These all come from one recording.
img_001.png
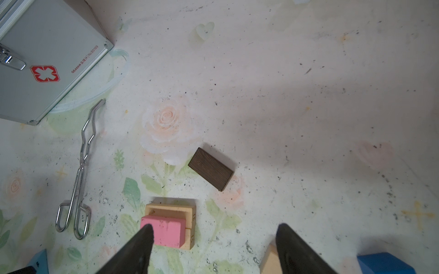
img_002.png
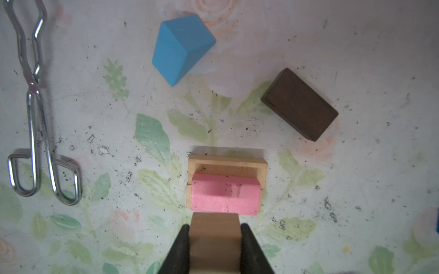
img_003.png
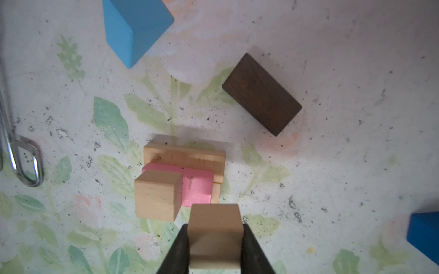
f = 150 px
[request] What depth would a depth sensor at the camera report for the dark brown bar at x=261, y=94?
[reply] From the viewpoint of this photo, the dark brown bar at x=261, y=94 is 12.0 centimetres away.
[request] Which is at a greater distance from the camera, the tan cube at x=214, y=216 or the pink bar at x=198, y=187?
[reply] Between the tan cube at x=214, y=216 and the pink bar at x=198, y=187, the greater distance from the camera belongs to the pink bar.
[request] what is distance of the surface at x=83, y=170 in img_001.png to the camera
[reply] The camera is separated from the surface at x=83, y=170 in img_001.png by 27.6 centimetres.
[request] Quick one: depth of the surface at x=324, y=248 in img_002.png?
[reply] The distance between the lens and the surface at x=324, y=248 in img_002.png is 17.6 centimetres.
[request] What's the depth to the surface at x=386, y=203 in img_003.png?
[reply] In camera coordinates, the surface at x=386, y=203 in img_003.png has a depth of 15.0 centimetres.
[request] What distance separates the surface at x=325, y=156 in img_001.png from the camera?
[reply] Along the camera's viewing axis, the surface at x=325, y=156 in img_001.png is 18.9 centimetres out.
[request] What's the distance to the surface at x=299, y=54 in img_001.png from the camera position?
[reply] The surface at x=299, y=54 in img_001.png lies at roughly 21.8 centimetres from the camera.
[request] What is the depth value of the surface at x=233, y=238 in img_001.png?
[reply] The distance from the camera to the surface at x=233, y=238 in img_001.png comes out to 20.2 centimetres.
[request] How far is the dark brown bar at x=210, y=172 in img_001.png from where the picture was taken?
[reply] The depth of the dark brown bar at x=210, y=172 in img_001.png is 20.9 centimetres.
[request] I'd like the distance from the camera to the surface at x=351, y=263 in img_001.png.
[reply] The camera is separated from the surface at x=351, y=263 in img_001.png by 16.7 centimetres.
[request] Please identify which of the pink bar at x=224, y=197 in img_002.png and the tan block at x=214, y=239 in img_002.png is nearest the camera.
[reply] Depth-wise, of the pink bar at x=224, y=197 in img_002.png and the tan block at x=214, y=239 in img_002.png, the nearer is the tan block.
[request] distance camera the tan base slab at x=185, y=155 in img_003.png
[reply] The distance from the camera to the tan base slab at x=185, y=155 in img_003.png comes out to 13.8 centimetres.
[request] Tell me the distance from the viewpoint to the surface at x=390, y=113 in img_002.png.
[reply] The surface at x=390, y=113 in img_002.png sits 14.4 centimetres from the camera.
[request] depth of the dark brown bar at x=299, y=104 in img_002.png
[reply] From the lens, the dark brown bar at x=299, y=104 in img_002.png is about 13.1 centimetres away.
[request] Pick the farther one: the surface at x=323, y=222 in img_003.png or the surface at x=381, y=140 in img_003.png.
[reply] Between the surface at x=323, y=222 in img_003.png and the surface at x=381, y=140 in img_003.png, the greater distance from the camera belongs to the surface at x=323, y=222 in img_003.png.
